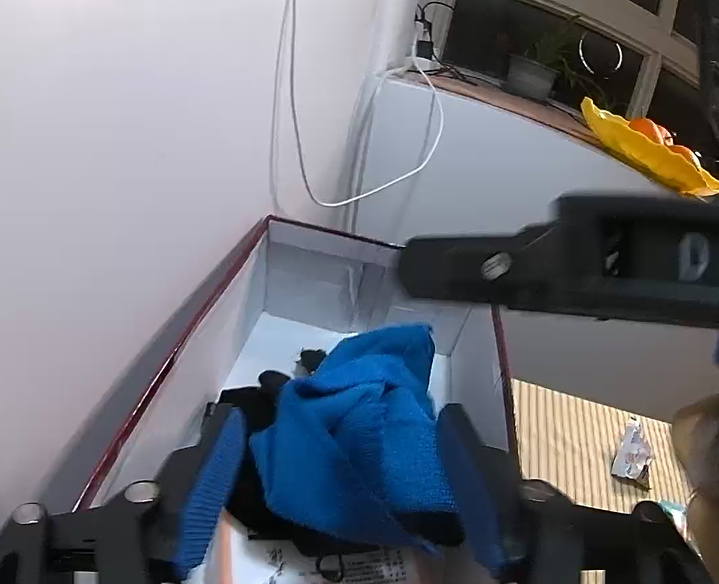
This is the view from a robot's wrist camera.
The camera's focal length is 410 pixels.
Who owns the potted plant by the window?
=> Can't tell from the photo.
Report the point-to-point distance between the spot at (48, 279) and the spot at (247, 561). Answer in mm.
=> 155 mm.
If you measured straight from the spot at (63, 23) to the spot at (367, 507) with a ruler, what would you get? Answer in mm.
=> 202 mm.
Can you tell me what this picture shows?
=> A robot gripper is positioned over an open box holding a blue cloth and some black items, with a white cable on the wall and a windowsill with a potted plant and a yellow dish in the background.
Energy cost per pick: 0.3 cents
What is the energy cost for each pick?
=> The energy cost per pick is 0.3 cents.
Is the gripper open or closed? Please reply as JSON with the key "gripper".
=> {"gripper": "open"}
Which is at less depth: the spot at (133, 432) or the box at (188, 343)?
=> The spot at (133, 432).
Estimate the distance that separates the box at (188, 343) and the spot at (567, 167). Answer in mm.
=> 523 mm.
